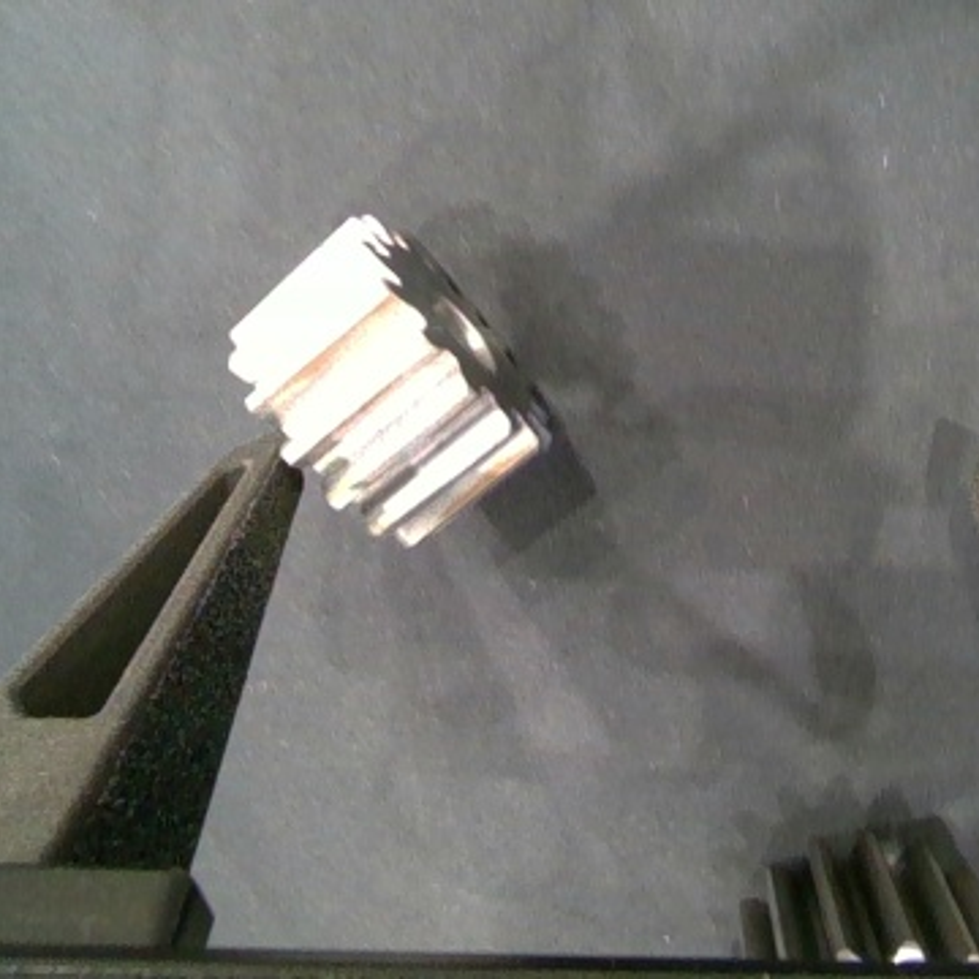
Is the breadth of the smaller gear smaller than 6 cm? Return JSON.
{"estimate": true}

